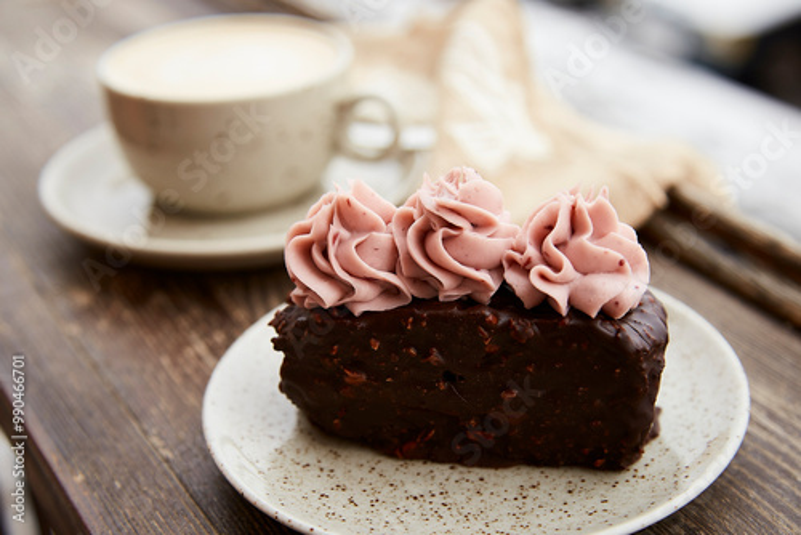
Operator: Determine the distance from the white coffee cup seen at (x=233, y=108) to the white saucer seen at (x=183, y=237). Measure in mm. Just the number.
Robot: 56
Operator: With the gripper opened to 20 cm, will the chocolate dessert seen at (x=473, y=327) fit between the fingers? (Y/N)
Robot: Y
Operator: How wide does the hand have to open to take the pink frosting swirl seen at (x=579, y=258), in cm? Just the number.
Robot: 3.8
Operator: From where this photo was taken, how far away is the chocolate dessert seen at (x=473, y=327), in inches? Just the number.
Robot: 13.3
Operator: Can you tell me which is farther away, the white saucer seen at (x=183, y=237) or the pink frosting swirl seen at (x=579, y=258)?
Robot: white saucer
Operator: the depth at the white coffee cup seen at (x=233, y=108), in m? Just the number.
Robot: 0.439
